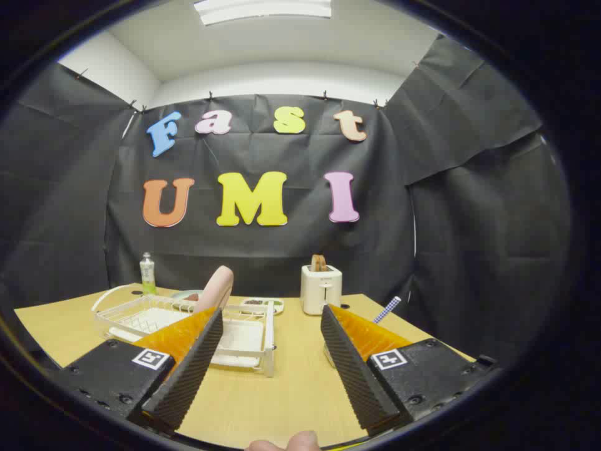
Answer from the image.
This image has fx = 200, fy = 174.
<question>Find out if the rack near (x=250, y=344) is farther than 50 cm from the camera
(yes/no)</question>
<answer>No</answer>
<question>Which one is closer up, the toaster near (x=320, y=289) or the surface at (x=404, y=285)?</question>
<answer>The toaster near (x=320, y=289)</answer>
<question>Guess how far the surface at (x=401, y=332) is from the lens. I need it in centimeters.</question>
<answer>Approximately 40.4 cm</answer>
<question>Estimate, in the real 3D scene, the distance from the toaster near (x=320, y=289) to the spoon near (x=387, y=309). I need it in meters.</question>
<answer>Approximately 0.308 m</answer>
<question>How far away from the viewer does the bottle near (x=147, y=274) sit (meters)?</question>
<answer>Approximately 0.567 m</answer>
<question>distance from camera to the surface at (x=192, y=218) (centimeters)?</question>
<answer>Approximately 88.0 cm</answer>
